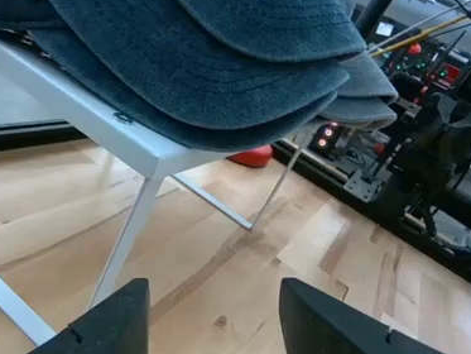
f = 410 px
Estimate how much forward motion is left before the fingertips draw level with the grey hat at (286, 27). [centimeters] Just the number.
11.4
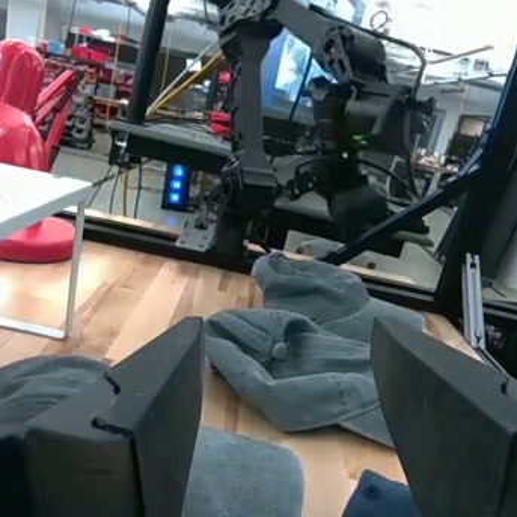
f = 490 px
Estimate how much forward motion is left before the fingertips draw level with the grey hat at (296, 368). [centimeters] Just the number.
31.6
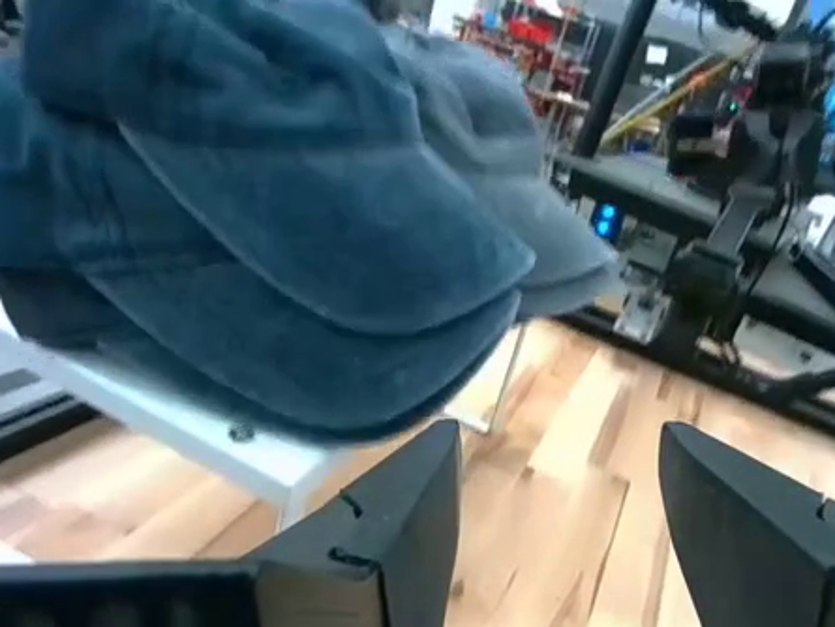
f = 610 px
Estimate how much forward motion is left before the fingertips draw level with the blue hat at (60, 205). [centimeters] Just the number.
12.1
